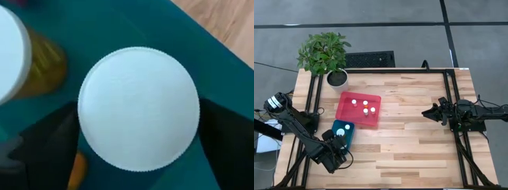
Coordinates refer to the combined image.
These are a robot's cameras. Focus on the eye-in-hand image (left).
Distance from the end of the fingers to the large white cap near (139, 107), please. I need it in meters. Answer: approximately 0.026 meters
